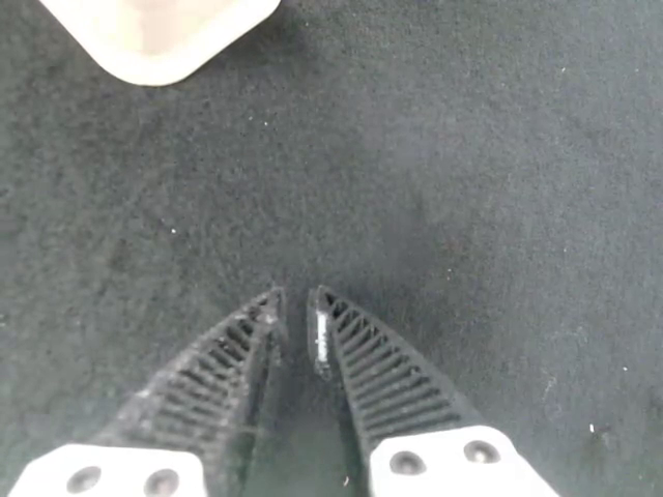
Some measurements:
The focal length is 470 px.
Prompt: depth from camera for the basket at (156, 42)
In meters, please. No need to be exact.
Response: Approximately 0.15 meters

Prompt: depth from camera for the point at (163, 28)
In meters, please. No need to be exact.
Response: Approximately 0.15 meters

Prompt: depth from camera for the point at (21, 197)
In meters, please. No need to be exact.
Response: Approximately 0.13 meters

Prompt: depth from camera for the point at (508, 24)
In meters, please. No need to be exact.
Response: Approximately 0.20 meters

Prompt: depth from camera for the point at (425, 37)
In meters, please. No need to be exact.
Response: Approximately 0.19 meters

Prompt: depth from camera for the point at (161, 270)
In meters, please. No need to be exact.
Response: Approximately 0.14 meters

